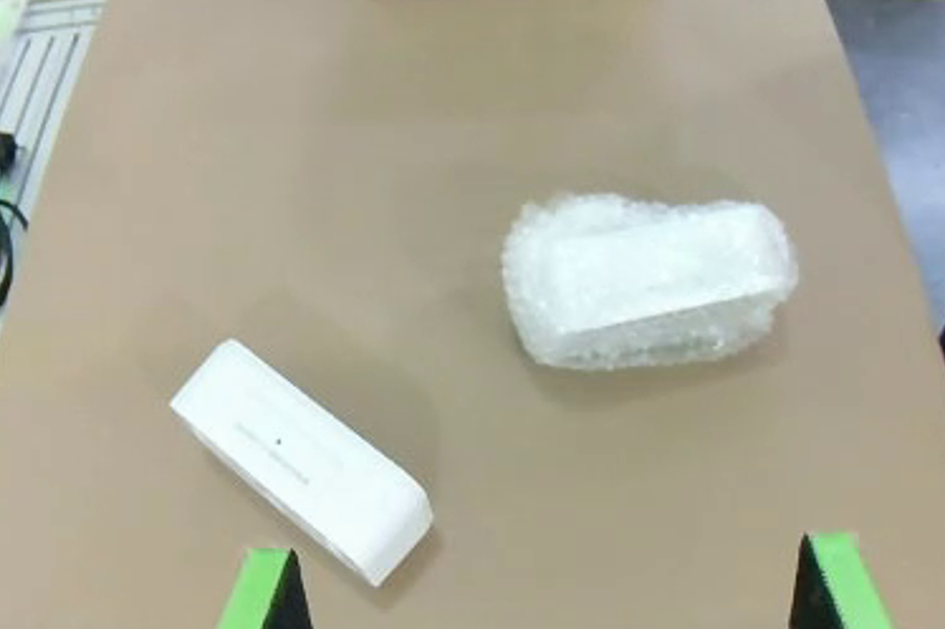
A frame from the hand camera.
Would denying that the wrapped clock at pixel (645, 284) is to the left of the unwrapped clock at pixel (299, 458) be a mistake?
=> no
If we cropped this photo down to only its right half, would the unwrapped clock at pixel (299, 458) still be in it?
=> no
